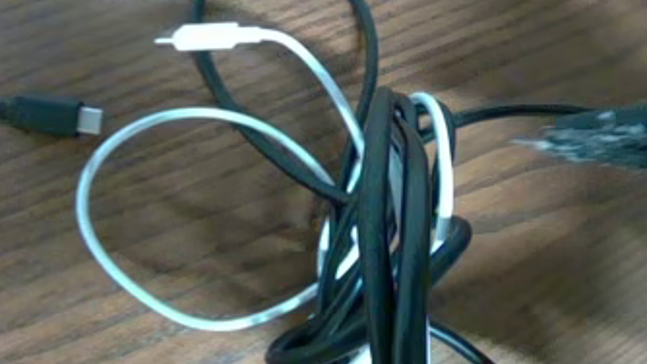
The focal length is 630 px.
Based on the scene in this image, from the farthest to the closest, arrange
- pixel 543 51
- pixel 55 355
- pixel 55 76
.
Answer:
pixel 543 51 → pixel 55 76 → pixel 55 355

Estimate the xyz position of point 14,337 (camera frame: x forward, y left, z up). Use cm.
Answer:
(20.4, 9.5, -4.9)

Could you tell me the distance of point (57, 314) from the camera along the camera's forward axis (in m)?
0.207

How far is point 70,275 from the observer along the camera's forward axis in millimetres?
211

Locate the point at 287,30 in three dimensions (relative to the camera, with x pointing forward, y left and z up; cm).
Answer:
(24.0, 1.2, 5.6)

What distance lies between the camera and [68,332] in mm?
206

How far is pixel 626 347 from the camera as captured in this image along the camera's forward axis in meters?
0.226

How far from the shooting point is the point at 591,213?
23.8 cm

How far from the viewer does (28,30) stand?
0.228 meters

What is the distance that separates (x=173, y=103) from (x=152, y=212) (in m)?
0.039

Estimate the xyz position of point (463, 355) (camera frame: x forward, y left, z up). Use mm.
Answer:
(218, -51, -62)

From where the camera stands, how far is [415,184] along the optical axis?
0.324 ft

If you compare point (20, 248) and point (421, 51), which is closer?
point (20, 248)

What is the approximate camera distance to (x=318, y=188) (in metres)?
0.218

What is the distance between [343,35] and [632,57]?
12.4 cm

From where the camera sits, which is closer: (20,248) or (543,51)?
(20,248)

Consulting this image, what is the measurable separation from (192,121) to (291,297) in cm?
7.0

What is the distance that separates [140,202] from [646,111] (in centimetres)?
15.8

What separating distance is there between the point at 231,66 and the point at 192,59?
13 millimetres

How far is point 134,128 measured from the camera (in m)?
0.221

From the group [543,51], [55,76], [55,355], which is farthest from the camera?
[543,51]

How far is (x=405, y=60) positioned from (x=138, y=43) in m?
0.096
